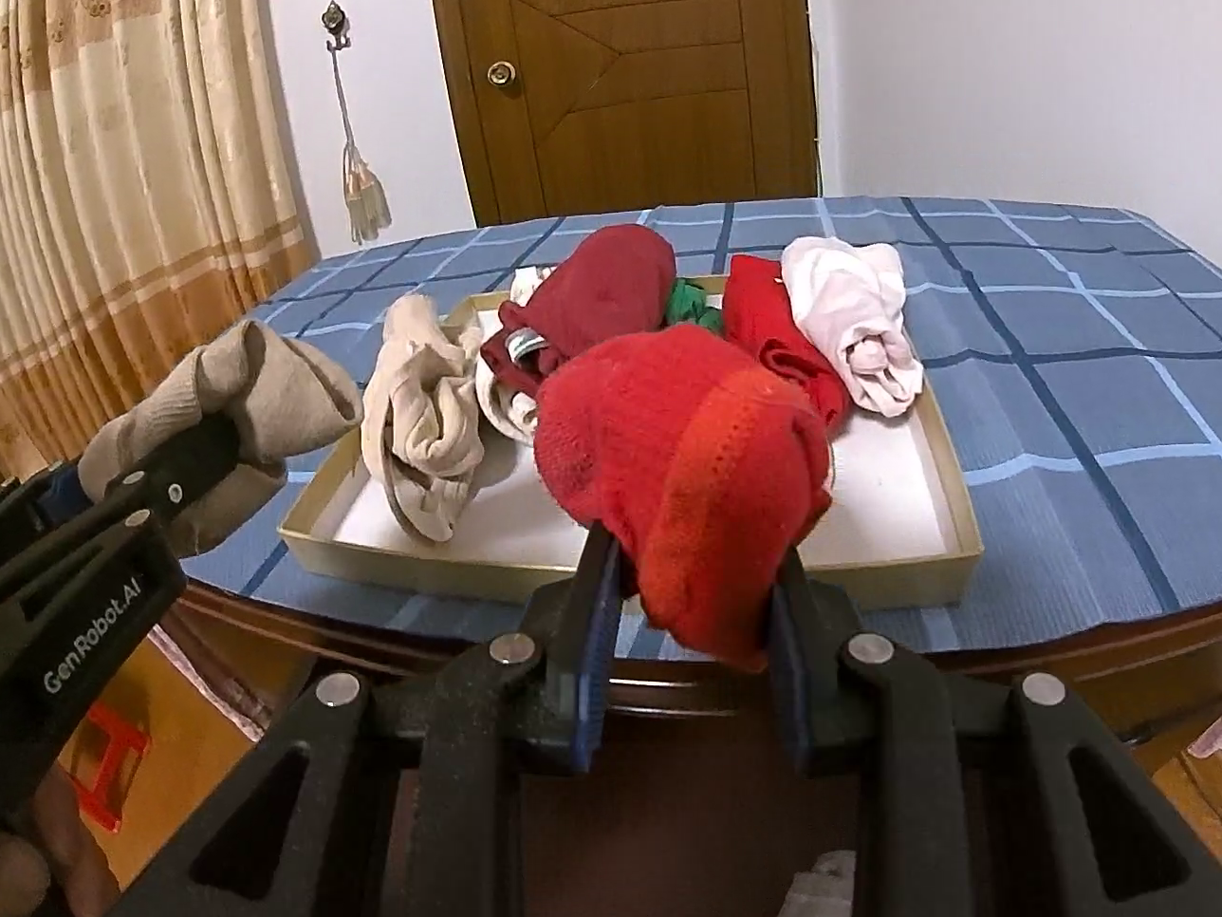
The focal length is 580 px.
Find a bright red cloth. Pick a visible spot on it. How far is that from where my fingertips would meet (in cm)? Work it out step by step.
Where the fingertips would meet: pixel (688, 547), depth ≈ 12.9 cm
Bright red cloth: pixel (664, 437), depth ≈ 9.5 cm
Forward = object depth - fingertip depth = 9.5 - 12.9 = -3.4 cm
Right of the fingertips ≈ -0.4 cm
Down from the fingertips ≈ -2.8 cm
Distance = √(forward² + right² + down²) = √((-3.4)² + (-0.4)² + (-2.8)²) = 4.4 cm
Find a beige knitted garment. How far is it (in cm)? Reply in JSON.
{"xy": [421, 445], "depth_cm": 25.2}
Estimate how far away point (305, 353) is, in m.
0.144
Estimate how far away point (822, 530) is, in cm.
24.1
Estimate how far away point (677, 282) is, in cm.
34.7
